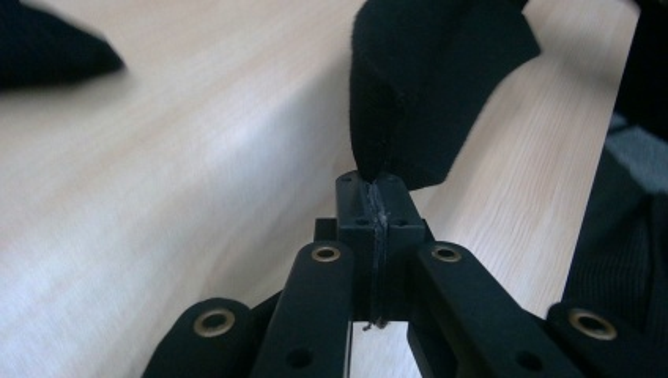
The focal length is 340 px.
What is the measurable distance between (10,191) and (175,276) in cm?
7.3

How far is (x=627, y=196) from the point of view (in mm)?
260

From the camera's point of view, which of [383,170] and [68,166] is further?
[68,166]

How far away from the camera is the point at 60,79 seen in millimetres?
163

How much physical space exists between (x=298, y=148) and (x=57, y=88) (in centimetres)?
11.7

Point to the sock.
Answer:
(426, 87)

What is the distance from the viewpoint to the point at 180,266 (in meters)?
0.134

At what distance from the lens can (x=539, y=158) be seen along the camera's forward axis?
21.5cm

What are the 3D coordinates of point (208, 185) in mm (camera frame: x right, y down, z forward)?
(-56, -2, 154)

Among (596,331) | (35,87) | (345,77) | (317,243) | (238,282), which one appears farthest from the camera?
(345,77)

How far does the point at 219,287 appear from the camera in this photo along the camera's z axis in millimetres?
133

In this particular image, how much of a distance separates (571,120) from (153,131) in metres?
0.269

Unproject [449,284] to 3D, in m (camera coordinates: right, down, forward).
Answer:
(0.022, 0.018, 0.064)

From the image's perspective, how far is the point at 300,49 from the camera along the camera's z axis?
8.42 inches

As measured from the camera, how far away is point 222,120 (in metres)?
0.173

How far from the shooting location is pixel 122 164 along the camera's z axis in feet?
0.489

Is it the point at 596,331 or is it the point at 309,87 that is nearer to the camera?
the point at 596,331

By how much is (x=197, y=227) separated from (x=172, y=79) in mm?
87
